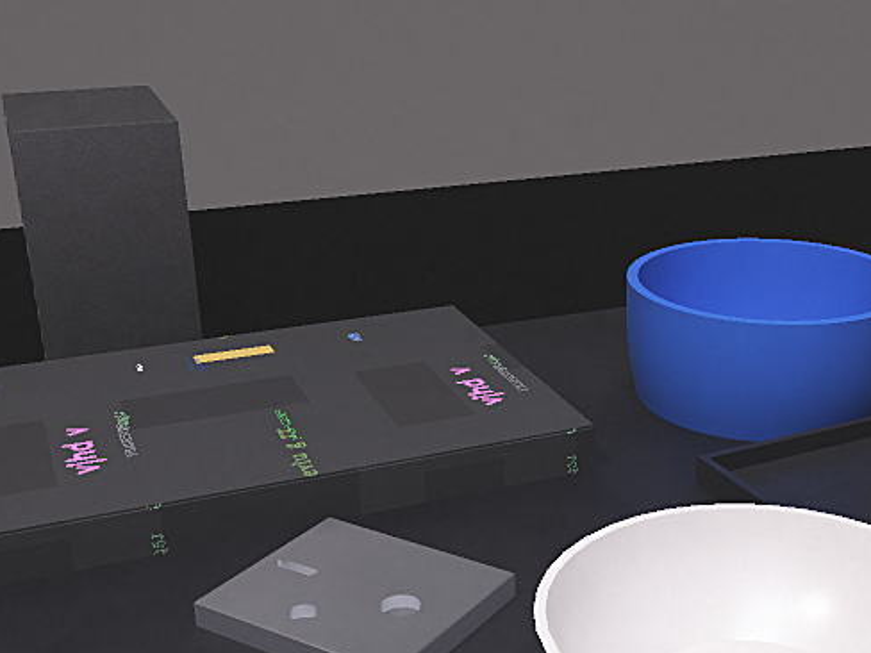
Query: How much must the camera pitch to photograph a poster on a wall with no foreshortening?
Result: approx. 19 degrees
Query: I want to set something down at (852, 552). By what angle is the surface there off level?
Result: approx. 62 degrees
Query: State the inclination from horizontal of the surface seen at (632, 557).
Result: approx. 59 degrees
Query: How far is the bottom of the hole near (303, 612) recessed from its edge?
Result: approx. 5 millimeters
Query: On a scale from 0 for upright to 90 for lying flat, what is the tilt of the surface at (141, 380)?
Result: approx. 90 degrees
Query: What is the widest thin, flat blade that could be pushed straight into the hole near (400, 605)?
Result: approx. 12 millimeters
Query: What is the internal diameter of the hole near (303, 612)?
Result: approx. 9 millimeters
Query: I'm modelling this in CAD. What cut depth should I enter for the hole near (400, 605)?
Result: approx. 4 millimeters
